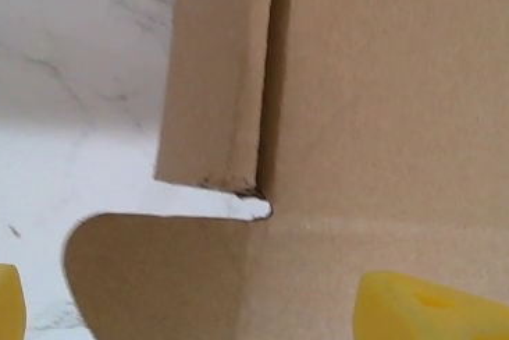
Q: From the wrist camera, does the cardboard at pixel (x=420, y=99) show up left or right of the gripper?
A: Right.
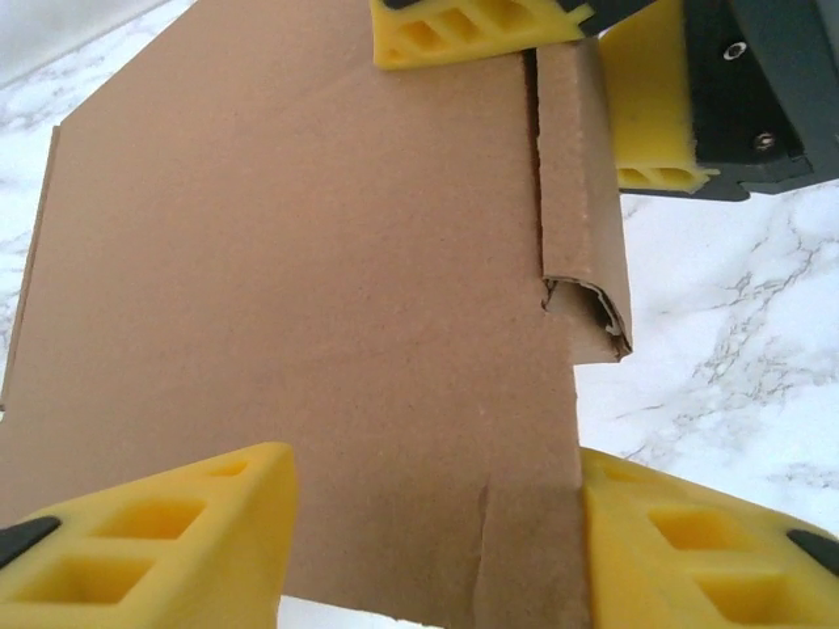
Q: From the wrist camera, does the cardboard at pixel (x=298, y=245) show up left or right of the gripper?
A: Left.
